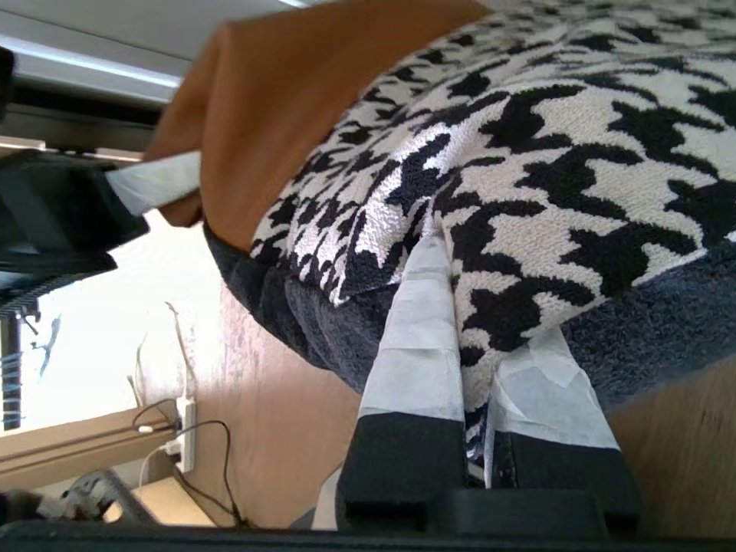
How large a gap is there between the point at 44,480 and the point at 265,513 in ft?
1.984

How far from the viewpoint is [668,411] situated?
480 mm

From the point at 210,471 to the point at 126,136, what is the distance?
3.474 ft

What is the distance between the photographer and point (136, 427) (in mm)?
1506

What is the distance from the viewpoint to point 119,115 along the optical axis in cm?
57.1

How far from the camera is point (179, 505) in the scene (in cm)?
139.1

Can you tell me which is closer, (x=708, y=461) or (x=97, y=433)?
(x=708, y=461)

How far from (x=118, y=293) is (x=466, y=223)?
86.03 inches

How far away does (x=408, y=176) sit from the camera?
0.150 metres

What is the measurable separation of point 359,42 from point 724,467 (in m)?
0.489

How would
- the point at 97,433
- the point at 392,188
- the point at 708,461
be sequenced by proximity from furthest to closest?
the point at 97,433 → the point at 708,461 → the point at 392,188

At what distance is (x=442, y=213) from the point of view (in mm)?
130

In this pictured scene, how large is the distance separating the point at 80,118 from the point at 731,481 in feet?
2.451

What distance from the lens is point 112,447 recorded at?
1.446 meters

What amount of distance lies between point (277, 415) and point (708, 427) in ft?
3.029

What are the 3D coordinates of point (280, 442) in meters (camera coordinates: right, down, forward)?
(-0.195, 0.382, 1.157)

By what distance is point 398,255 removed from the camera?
152 millimetres

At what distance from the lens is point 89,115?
0.561 meters

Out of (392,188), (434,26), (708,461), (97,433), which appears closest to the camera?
(392,188)

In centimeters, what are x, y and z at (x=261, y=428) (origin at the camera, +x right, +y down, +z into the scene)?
(-25.3, 36.7, 122.2)

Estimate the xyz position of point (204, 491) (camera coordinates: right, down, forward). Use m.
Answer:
(-0.442, 0.590, 1.394)
